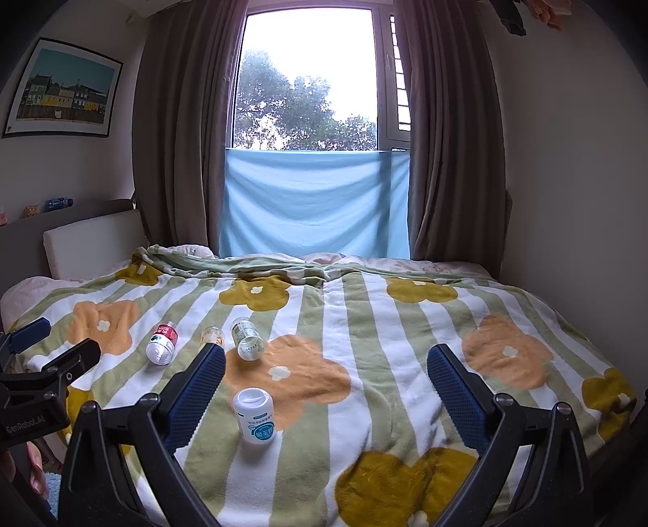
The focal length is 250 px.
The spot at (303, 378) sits 0.463 m from the camera.
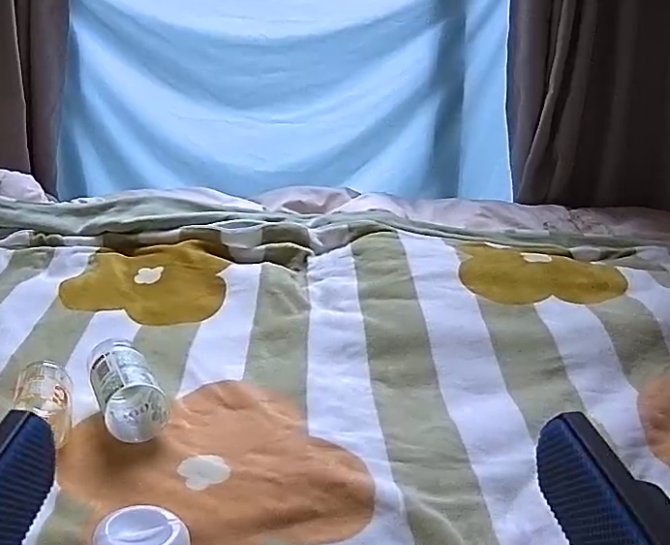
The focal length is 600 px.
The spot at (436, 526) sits 0.413 m from the camera.
